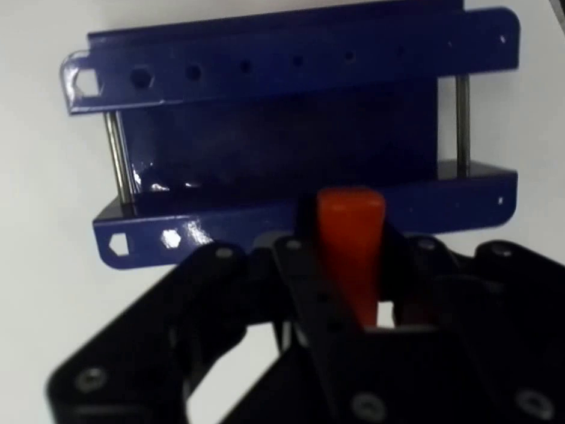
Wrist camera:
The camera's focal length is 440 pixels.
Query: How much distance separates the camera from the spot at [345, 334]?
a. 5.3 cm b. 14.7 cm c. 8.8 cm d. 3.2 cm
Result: c
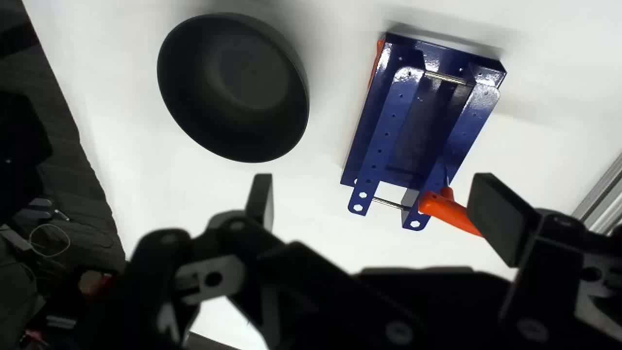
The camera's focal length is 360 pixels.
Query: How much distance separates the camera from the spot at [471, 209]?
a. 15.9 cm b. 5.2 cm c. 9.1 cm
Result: a
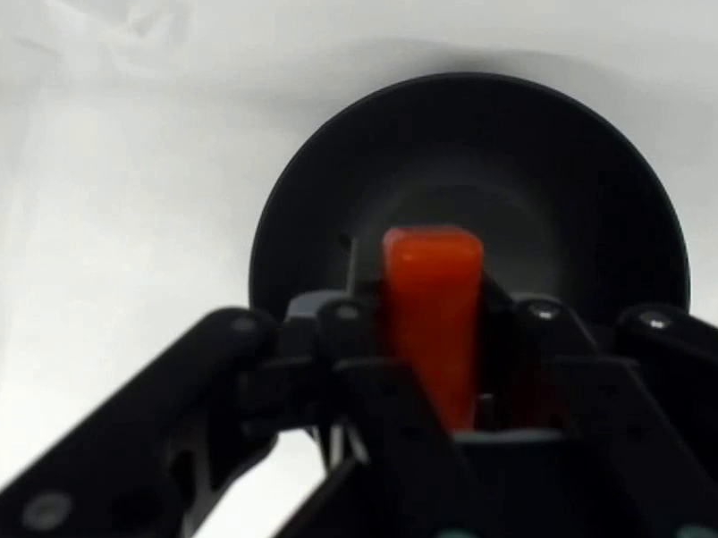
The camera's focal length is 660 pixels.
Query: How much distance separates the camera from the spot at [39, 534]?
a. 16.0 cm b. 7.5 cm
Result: b
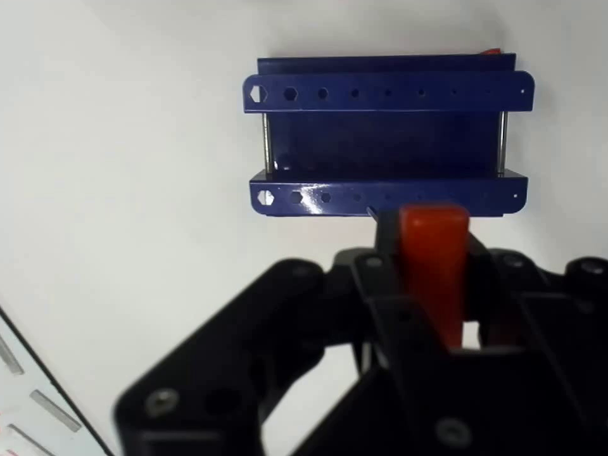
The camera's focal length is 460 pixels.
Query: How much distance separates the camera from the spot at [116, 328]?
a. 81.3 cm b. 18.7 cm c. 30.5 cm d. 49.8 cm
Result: d
